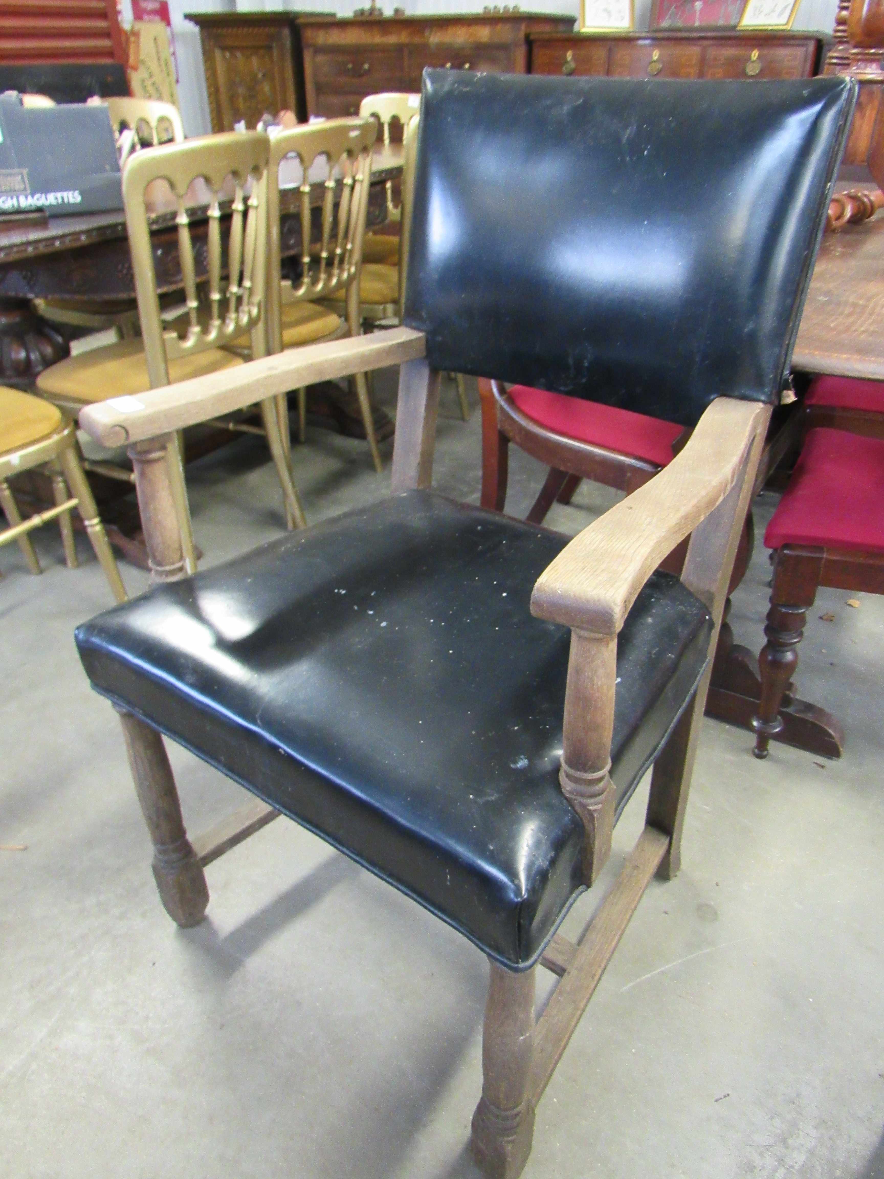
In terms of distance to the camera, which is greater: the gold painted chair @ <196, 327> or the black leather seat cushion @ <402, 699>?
the gold painted chair

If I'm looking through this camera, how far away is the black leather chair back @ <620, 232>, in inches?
48.3 inches

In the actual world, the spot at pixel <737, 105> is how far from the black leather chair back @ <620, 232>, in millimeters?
172 millimeters

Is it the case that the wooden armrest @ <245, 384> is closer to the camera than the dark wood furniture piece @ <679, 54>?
yes

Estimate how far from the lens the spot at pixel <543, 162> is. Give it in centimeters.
125.3 centimeters

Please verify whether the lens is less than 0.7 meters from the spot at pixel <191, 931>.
no

